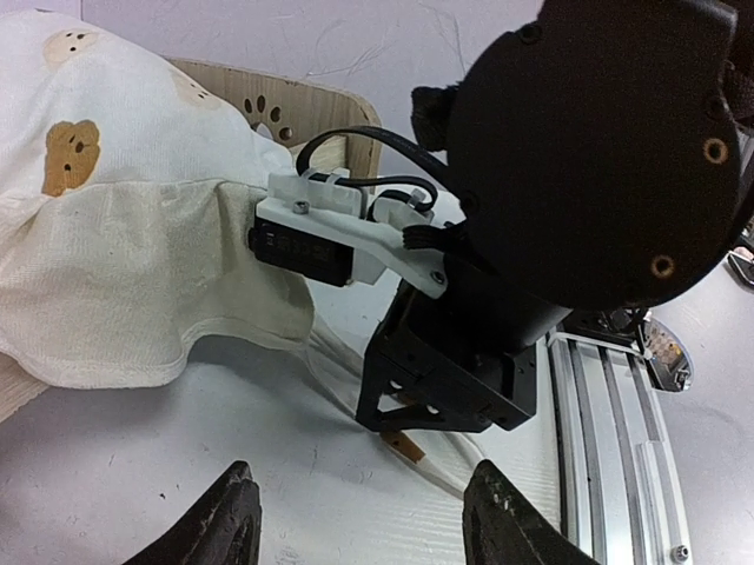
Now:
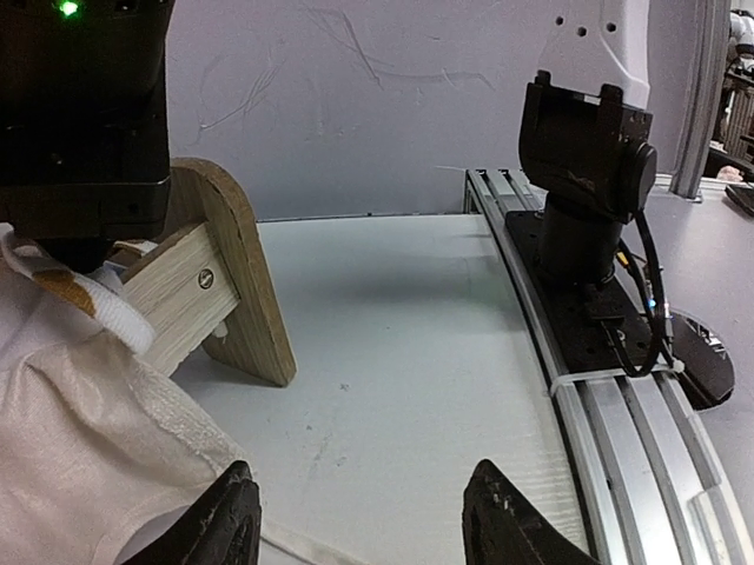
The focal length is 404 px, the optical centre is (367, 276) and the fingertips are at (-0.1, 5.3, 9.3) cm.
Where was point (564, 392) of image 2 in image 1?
[559, 345]
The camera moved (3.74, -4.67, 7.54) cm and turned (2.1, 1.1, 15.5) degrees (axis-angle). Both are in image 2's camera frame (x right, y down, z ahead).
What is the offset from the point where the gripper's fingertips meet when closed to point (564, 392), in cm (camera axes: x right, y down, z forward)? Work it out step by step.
In image 1: (559, 345)
Lens distortion: too large to triangulate
Depth ≈ 21.4 cm
Right of the camera ≈ 11.8 cm
Down from the camera ≈ 6.9 cm
Offset = (right, down, depth) - fingertips = (11.8, 6.9, 21.4) - (-0.1, 5.3, 9.3) = (11.9, 1.6, 12.1) cm
Would the fingertips close on that exact spot? no
